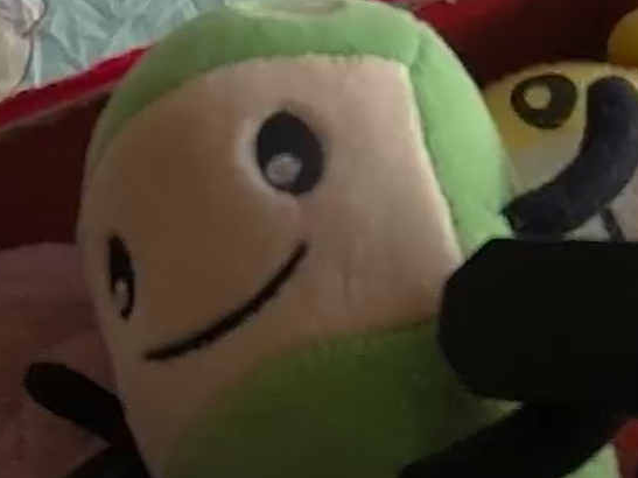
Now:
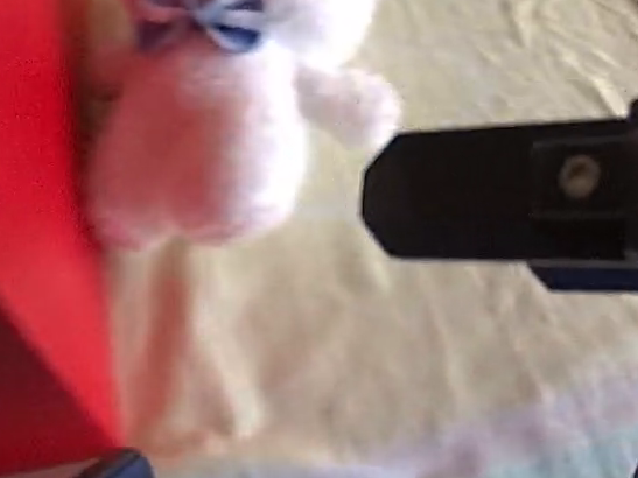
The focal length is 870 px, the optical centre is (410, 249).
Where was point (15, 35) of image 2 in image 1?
out of view
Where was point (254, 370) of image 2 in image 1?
out of view
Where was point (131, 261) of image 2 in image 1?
out of view
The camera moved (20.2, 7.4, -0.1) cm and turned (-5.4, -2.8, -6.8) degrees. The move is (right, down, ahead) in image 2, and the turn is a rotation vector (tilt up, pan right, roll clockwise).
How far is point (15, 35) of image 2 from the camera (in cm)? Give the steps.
In image 1: out of view, so can't triangulate
Estimated depth ≈ 19.1 cm
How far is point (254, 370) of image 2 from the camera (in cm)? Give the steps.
In image 1: out of view, so can't triangulate
Estimated depth ≈ 23.1 cm
